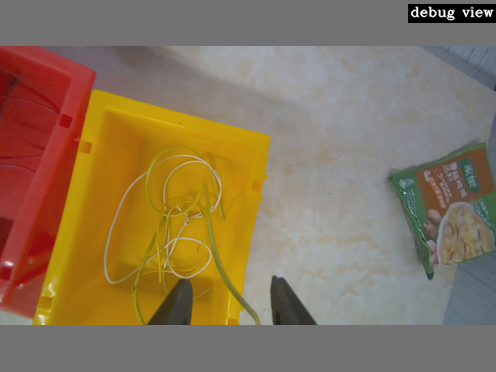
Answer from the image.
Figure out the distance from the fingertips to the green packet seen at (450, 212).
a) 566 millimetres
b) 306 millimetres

b)

